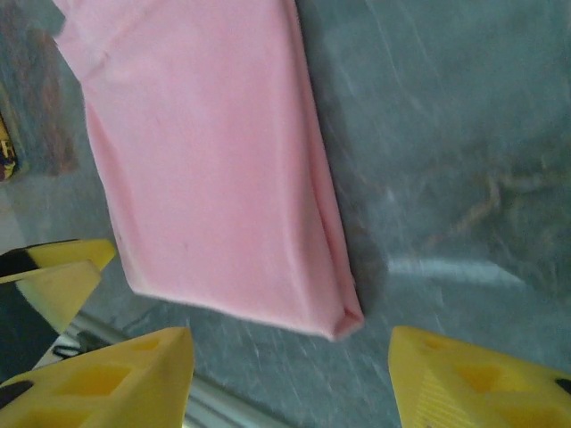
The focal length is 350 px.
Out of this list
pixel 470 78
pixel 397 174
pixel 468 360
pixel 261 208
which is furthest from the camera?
pixel 261 208

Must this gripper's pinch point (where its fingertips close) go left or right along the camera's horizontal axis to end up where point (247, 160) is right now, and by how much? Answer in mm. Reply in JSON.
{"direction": "left", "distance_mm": 19}

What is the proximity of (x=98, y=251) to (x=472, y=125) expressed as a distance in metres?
0.299

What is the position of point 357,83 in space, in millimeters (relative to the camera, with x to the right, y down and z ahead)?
(23, -44, 119)

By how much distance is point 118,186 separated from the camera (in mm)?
220

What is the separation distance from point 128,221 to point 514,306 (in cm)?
20.6

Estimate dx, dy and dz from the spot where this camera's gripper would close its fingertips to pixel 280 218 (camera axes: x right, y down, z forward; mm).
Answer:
(-4, -32, 50)

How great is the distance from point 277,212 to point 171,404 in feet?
0.268

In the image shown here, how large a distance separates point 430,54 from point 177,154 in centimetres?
12.9

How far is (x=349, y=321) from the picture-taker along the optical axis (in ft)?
0.478

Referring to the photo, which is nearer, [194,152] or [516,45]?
[516,45]

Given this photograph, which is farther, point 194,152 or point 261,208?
point 194,152

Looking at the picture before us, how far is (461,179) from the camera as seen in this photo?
10.7 centimetres

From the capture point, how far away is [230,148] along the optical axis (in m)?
0.159

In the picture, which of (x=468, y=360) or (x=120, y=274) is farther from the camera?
(x=120, y=274)

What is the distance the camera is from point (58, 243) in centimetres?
29.2

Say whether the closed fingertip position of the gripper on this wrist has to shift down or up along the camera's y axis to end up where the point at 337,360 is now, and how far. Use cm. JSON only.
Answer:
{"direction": "down", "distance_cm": 3.8}

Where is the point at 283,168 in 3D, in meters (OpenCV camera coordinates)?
(-0.002, -0.017, 0.138)

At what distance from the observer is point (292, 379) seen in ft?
0.651

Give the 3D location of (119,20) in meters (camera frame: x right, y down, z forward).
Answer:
(-0.092, -0.104, 0.187)

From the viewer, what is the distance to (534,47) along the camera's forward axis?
8.6 cm

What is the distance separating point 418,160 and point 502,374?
0.067 metres

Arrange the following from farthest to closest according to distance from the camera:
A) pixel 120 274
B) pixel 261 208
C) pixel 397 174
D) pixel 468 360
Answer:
pixel 120 274
pixel 261 208
pixel 397 174
pixel 468 360

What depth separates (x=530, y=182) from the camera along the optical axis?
0.095m

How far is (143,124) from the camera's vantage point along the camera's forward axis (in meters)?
0.196

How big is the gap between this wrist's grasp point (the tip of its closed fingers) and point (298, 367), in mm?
111

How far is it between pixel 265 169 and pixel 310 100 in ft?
0.112
